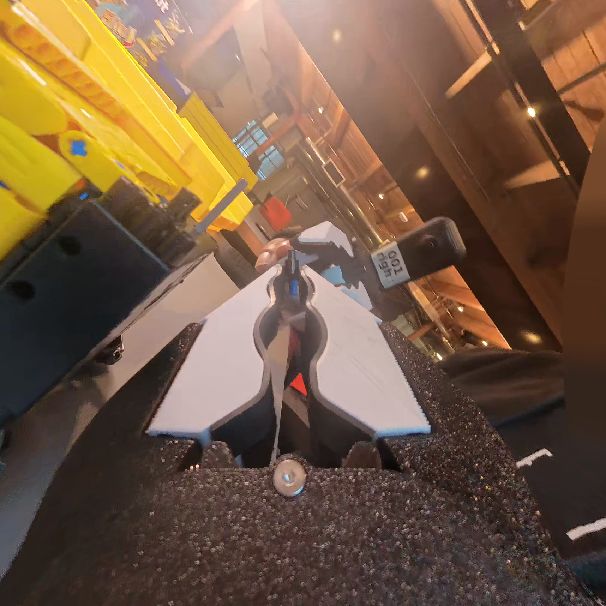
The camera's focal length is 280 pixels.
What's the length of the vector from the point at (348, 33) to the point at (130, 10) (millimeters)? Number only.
4136

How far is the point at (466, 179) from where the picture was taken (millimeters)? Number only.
3656

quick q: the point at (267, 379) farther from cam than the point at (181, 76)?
no

